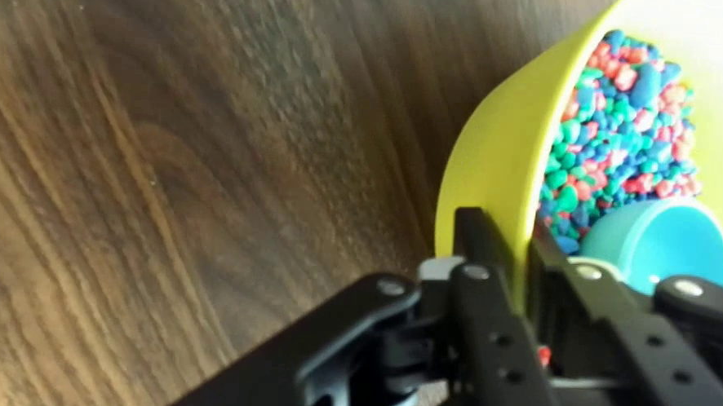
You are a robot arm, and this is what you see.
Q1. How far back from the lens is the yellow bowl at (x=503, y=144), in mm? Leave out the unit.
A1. 170

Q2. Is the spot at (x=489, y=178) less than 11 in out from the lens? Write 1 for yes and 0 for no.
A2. 1

